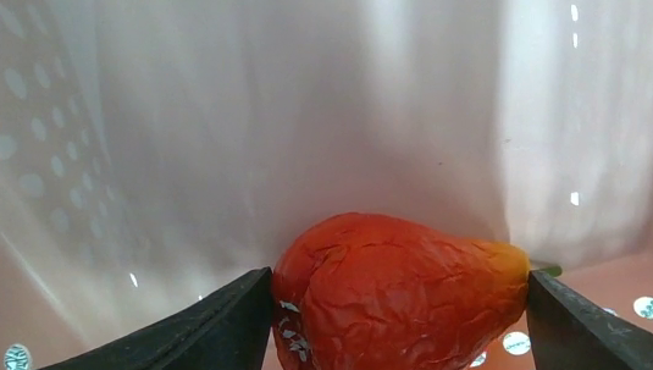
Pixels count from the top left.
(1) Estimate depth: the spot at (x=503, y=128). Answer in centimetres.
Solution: 14.0 cm.
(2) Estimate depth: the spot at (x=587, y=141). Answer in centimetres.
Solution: 14.3 cm.
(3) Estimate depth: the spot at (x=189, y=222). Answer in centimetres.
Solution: 15.3 cm.
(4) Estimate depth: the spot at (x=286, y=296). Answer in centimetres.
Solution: 13.2 cm.
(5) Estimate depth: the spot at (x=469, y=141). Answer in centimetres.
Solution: 14.2 cm.
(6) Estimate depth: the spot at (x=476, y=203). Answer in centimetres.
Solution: 15.3 cm.
